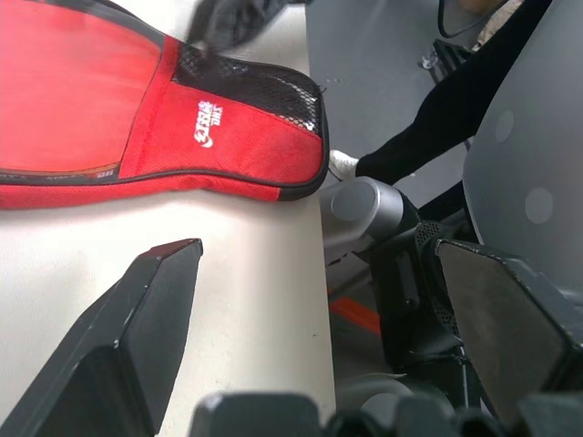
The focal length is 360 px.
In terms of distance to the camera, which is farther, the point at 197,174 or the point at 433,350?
the point at 433,350

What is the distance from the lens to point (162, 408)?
0.234ft

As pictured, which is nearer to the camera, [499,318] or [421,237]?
[499,318]

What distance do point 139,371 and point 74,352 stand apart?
0.01m

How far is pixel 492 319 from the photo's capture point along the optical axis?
7.7cm

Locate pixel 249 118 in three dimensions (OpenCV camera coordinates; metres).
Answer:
(-0.031, -0.075, 0.259)

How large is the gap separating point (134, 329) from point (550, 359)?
0.07 metres

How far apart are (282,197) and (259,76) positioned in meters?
0.10

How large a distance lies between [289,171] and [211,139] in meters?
0.06

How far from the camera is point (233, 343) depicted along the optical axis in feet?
0.66

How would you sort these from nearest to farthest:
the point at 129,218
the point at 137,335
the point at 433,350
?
1. the point at 137,335
2. the point at 129,218
3. the point at 433,350

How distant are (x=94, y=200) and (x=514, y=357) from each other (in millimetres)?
212

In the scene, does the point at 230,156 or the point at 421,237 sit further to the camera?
the point at 421,237

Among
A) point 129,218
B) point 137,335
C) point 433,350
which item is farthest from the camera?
point 433,350

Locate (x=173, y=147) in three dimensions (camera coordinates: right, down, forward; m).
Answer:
(-0.075, -0.047, 0.227)

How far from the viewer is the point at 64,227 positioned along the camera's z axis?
0.20 m

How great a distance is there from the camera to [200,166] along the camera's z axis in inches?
8.99

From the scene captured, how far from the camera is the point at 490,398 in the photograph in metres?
0.08

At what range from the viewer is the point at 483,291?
8.1cm

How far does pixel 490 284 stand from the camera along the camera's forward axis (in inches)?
3.07

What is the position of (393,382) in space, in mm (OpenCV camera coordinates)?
(83, 132, 293)

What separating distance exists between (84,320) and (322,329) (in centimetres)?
18.6

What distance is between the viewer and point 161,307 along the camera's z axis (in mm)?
72
